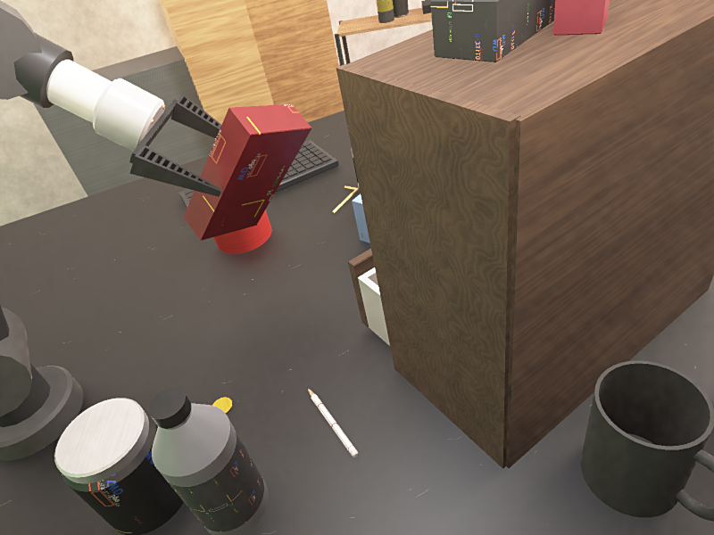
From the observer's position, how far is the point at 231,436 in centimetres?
43.9

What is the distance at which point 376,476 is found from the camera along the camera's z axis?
508 mm

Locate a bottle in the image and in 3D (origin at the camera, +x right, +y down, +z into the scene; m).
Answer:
[207, 464], at (-0.122, 0.160, 0.415)

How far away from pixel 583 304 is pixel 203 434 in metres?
0.330

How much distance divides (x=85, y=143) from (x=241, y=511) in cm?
176.1

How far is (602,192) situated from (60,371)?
2.144ft

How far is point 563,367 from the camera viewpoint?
45.8cm

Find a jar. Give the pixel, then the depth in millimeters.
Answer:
(117, 466), 441 millimeters

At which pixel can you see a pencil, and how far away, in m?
(334, 424), 0.555 m

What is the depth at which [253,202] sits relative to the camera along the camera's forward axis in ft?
2.157

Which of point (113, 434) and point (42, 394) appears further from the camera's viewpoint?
point (42, 394)

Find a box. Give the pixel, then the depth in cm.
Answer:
(246, 168), 58.1 cm

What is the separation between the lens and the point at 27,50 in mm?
527

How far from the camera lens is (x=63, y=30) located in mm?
2278

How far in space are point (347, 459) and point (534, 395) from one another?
0.204 metres

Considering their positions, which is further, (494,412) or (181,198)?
(181,198)

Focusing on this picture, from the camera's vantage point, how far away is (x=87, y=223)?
1020 millimetres

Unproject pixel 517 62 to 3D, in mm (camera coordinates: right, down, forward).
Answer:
(104, -133, 331)

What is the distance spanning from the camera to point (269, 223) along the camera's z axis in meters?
0.874

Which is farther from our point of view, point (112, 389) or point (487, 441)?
point (112, 389)

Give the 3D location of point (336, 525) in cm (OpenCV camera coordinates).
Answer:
(-2.0, 24.2, 47.8)
